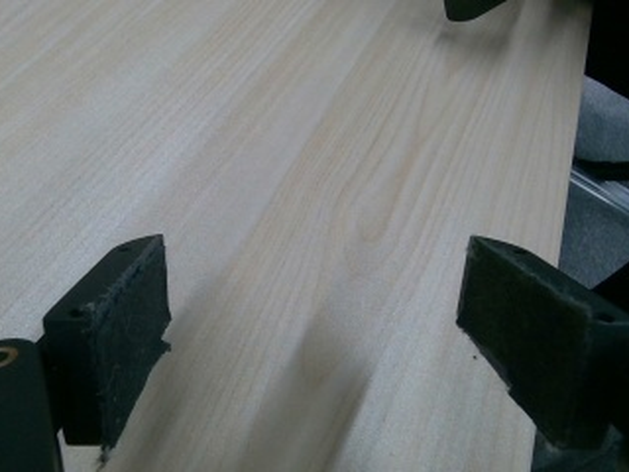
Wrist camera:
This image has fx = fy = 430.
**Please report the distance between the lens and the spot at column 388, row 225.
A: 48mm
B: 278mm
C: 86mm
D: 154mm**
D

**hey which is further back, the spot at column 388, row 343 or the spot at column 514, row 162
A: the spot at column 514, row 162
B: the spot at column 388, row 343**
A

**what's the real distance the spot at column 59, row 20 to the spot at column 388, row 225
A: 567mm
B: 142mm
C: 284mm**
B

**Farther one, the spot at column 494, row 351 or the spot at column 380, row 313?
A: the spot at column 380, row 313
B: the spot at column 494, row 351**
A

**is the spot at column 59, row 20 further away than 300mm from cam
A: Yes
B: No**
B

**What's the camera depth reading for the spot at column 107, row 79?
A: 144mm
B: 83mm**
A

